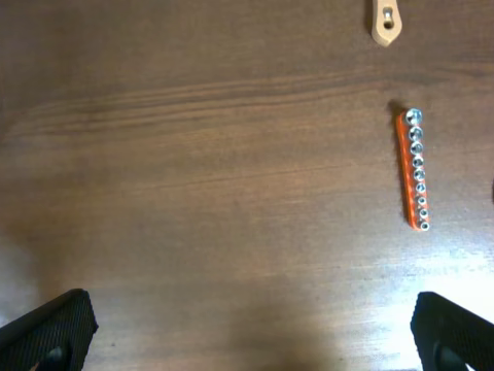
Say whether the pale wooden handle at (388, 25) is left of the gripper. no
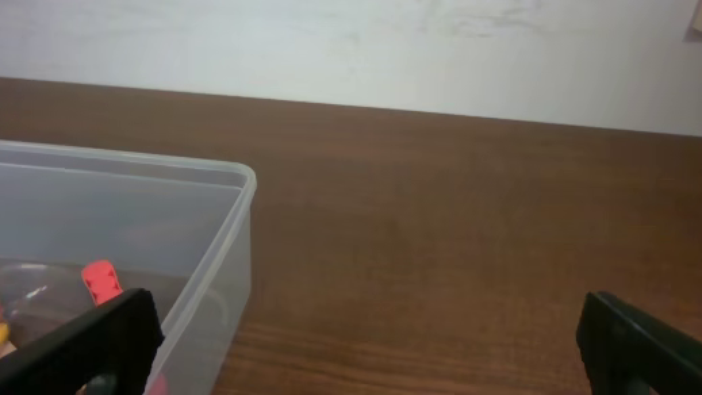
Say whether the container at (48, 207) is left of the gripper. yes
